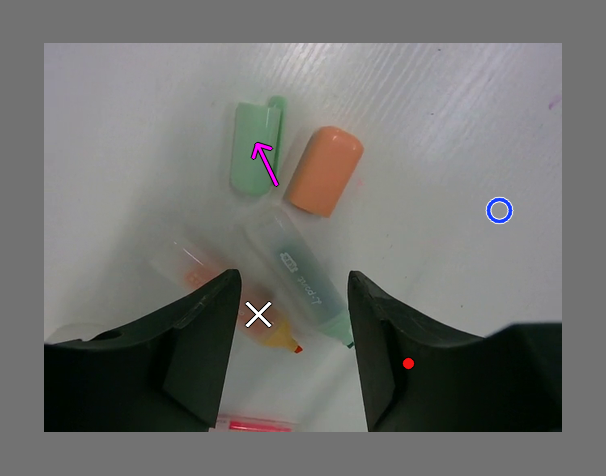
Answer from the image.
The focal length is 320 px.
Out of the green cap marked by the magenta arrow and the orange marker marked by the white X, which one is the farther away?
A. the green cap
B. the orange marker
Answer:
B
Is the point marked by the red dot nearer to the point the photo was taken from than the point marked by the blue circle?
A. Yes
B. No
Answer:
A
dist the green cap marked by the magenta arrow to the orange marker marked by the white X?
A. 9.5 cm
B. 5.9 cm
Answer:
A
